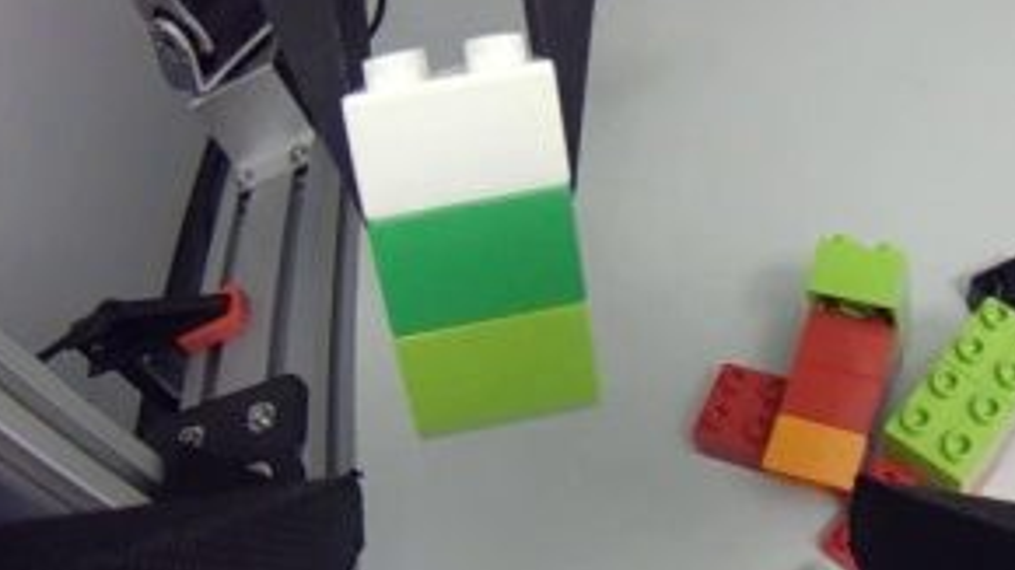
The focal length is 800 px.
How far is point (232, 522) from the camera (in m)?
0.077
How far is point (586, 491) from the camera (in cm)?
30.0
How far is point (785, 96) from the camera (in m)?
0.409
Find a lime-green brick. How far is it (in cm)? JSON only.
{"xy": [946, 431], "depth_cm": 22.5}
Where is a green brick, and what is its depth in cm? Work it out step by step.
Location: (502, 368)
Opposite edges: (406, 387), (592, 352)
Size in pixels = √((592 - 406)² + (387 - 352)²) = 189 px
Physical size ≈ 3.0 cm
Distance = focal length × physical size / size in pixels = 800 × 3.0 / 189 = 12.7 cm
